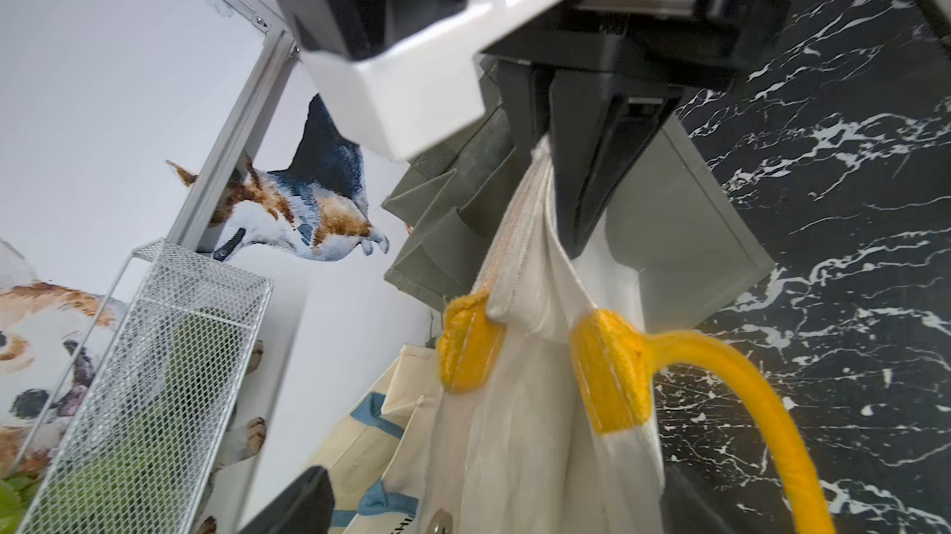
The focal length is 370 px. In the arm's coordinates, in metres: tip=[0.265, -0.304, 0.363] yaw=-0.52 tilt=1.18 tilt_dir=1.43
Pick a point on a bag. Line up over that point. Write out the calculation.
Bag: at (534, 317)
Where the gripper would land: (774, 514)
Error right in the image ≈ -0.005 m
Error up in the image ≈ 0.056 m
Image right, in the arm's axes = (cos(yaw), sin(yaw)) = (cos(-0.52), sin(-0.52)) = (0.868, -0.497)
Image up, in the arm's axes = (-sin(yaw), cos(yaw)) = (0.497, 0.868)
Move = error right · image right + error up · image up = -0.005 · (0.868, -0.497) + 0.056 · (0.497, 0.868) = (0.023, 0.051) m
New position = tip + move = (0.265, -0.304) + (0.023, 0.051) = (0.288, -0.253) m
Distance to move = √(0.023² + 0.051²) = 0.056 m
Lined up before moving (within 0.02 m)? 0.056 ≥ 0.02, so no
